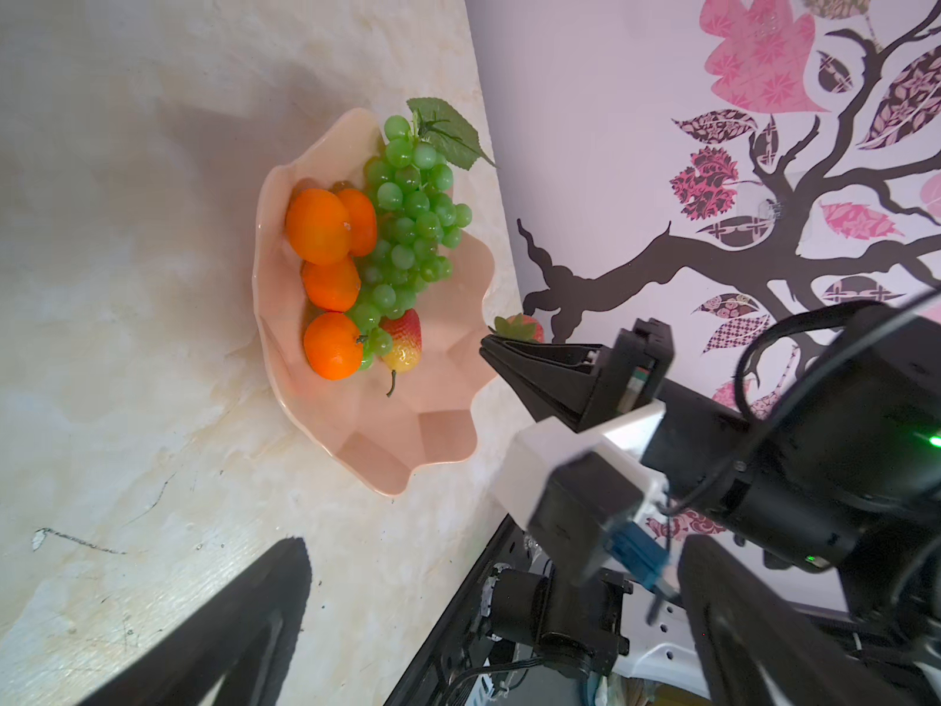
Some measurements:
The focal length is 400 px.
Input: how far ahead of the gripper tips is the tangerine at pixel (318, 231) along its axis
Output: The forward distance from the fingertips along the tool axis to the tangerine at pixel (318, 231) is 171 mm.
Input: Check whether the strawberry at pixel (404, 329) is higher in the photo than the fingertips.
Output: Yes.
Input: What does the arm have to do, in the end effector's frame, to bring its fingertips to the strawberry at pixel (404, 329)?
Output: Measured from the fingertips in the gripper's frame, the strawberry at pixel (404, 329) lies 69 mm to the left, 54 mm down and 234 mm forward.
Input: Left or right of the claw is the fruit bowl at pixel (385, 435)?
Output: To bring the tool in line with the fruit bowl at pixel (385, 435), nudge it left.
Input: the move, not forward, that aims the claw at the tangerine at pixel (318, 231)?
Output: In the wrist camera view, aligning the jaws with the tangerine at pixel (318, 231) takes a move of 100 mm to the left and 36 mm up.
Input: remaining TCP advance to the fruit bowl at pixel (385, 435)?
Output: The gripper's remaining advance to be level with the fruit bowl at pixel (385, 435) is 176 mm.
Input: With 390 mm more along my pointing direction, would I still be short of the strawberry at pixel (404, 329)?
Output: No.
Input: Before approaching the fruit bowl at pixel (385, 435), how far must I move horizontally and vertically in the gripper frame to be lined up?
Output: The alignment correction needed for the fruit bowl at pixel (385, 435) in the gripper's frame is 79 mm to the left and 109 mm down.
